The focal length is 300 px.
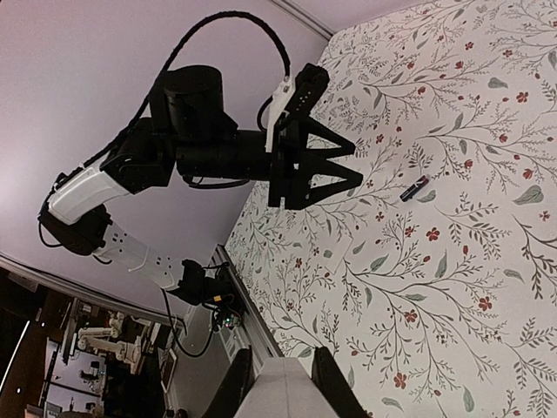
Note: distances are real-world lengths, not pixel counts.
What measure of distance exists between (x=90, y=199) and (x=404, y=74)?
533 millimetres

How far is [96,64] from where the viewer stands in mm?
603

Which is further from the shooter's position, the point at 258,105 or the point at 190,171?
the point at 258,105

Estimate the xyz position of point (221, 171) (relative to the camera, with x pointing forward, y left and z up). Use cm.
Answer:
(31.6, 6.3, 4.0)

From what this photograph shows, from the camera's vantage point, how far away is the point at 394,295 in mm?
324

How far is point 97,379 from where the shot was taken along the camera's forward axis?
2920 mm

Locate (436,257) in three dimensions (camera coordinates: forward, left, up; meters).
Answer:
(0.296, -0.174, -0.055)

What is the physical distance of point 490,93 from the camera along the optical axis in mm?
289

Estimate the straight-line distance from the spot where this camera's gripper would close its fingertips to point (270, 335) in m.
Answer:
0.442

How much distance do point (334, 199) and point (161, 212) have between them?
1.679 feet

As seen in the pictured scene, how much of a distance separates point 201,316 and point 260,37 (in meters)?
0.809

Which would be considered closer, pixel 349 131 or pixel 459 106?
pixel 459 106

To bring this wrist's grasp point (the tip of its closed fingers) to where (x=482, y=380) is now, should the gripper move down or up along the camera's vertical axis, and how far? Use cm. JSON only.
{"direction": "down", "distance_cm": 10.5}

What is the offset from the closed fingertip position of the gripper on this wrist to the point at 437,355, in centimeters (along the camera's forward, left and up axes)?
(15.3, -15.8, -9.7)

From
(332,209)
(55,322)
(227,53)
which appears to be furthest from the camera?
(55,322)

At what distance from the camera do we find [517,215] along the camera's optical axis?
0.227 meters

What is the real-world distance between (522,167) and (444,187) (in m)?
0.101

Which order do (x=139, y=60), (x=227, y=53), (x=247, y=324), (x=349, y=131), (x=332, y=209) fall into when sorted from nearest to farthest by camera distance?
(x=332, y=209) → (x=349, y=131) → (x=247, y=324) → (x=139, y=60) → (x=227, y=53)

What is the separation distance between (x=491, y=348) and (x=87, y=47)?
956 millimetres

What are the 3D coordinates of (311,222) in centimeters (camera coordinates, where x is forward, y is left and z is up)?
(52.7, -5.6, -2.6)

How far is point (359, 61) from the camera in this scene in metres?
0.586

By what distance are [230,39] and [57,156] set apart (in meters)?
0.563

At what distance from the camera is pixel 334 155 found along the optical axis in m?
0.370

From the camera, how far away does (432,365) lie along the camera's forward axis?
0.247 metres

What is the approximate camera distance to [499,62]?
284mm

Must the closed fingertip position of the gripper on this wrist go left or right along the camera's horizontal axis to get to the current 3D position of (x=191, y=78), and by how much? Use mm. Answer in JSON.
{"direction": "left", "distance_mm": 87}

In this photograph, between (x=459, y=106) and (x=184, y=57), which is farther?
(x=184, y=57)
